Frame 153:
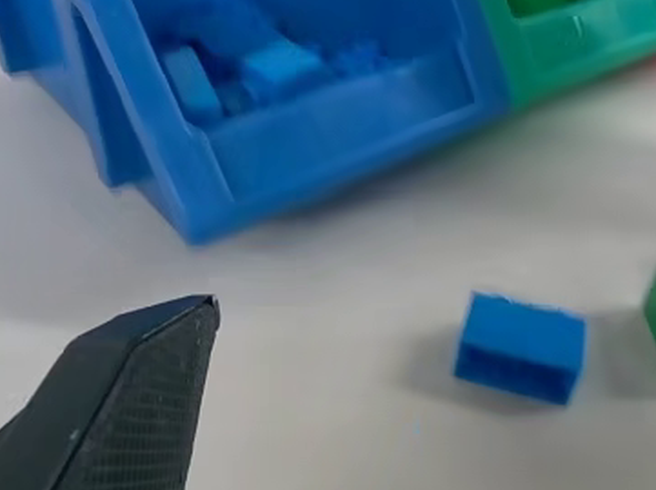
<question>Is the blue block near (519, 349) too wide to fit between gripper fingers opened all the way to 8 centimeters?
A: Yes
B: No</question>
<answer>B</answer>
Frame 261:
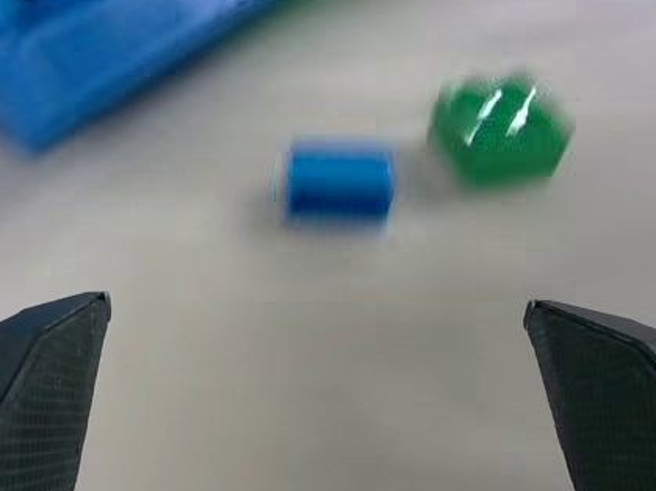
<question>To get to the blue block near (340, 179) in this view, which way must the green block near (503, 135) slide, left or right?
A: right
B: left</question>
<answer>B</answer>
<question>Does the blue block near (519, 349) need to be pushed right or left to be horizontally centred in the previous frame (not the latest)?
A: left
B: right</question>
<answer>A</answer>
